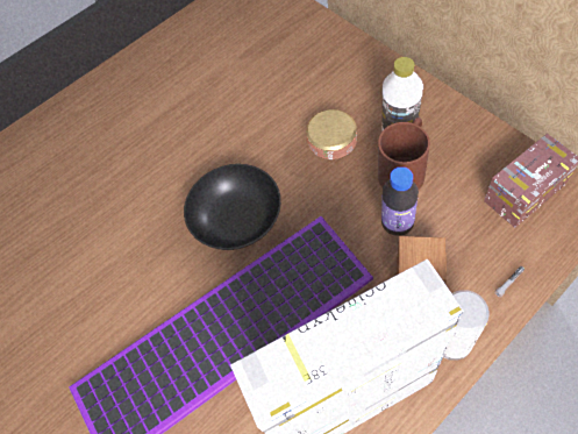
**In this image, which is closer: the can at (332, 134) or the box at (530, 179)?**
The box

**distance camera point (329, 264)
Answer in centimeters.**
82.0cm

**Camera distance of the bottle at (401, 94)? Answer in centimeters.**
83.1cm

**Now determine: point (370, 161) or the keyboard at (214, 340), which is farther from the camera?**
Point (370, 161)

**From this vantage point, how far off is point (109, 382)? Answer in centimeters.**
78.1cm

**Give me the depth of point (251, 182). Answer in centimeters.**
90.5cm

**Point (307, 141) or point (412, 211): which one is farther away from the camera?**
Point (307, 141)

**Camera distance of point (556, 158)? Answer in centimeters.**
79.3cm

